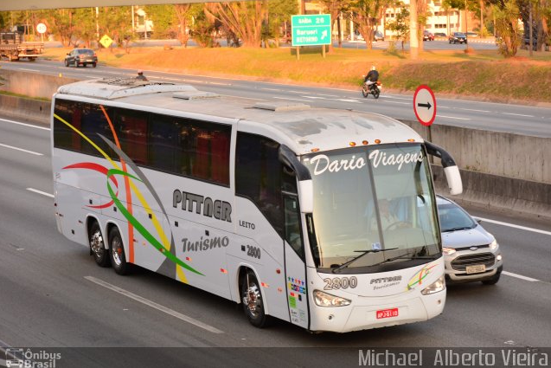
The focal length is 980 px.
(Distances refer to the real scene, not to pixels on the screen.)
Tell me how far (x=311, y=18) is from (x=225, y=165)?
200 feet

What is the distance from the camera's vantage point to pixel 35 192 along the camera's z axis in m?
27.2

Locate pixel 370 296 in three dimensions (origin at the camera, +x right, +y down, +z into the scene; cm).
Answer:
(123, 145, 1265)

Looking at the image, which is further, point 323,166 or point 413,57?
point 413,57

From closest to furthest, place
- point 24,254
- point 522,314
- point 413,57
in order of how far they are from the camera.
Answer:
point 522,314
point 24,254
point 413,57

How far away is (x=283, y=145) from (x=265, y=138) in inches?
25.5

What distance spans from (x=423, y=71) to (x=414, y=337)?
4743 cm

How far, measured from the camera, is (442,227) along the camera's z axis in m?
16.6

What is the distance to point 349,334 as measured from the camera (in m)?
13.8

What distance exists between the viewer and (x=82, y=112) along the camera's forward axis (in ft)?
63.1

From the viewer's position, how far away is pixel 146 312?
1531 centimetres

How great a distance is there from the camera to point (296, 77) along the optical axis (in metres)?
69.5

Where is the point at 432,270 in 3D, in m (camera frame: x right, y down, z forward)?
(2.11, 1.16, 13.15)

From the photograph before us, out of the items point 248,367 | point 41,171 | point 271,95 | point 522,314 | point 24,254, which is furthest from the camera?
point 271,95

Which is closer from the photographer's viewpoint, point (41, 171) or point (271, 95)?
point (41, 171)

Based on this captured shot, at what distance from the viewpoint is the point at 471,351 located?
41.5 feet

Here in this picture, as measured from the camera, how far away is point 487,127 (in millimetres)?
39910

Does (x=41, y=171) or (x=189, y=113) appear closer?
(x=189, y=113)

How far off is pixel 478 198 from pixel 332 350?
1215 cm

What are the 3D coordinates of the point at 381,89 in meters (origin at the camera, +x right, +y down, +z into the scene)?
(6.21, -5.55, 57.63)

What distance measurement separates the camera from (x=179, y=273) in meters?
16.2

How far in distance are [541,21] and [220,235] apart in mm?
57924

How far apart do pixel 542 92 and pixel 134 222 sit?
3723 cm
